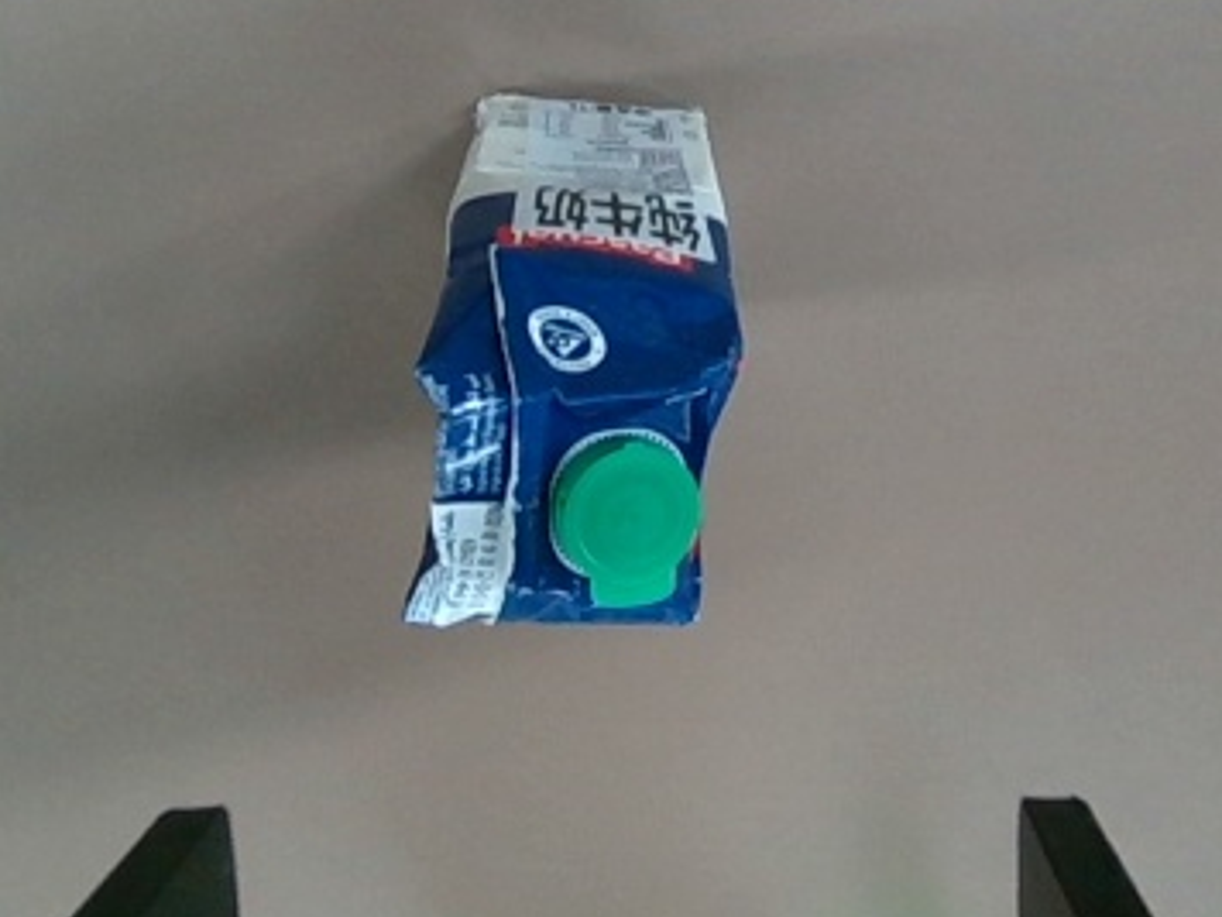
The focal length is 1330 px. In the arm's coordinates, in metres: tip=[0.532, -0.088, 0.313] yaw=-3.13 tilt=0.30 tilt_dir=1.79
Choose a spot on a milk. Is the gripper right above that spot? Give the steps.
Milk: at (588, 420)
Where the gripper would land: (617, 386)
Error right in the image ≈ -0.006 m
Error up in the image ≈ -0.007 m
Image right, in the arm's axes = (cos(yaw), sin(yaw)) = (cos(-3.13), sin(-3.13)) = (-1.000, -0.012)
Image up, in the arm's axes = (-sin(yaw), cos(yaw)) = (0.012, -1.000)
Move = error right * image right + error up * image up = -0.006 * (-1.000, -0.012) + (-0.007) * (0.012, -1.000) = (0.006, 0.007) m
Goal = tip + move = (0.532, -0.088) + (0.006, 0.007) = (0.538, -0.081) m
Length of the move = sqrt(0.006^2 + 0.007^2) = 0.009 m
Lined up (within 0.02 m)? 0.009 < 0.02, so yes
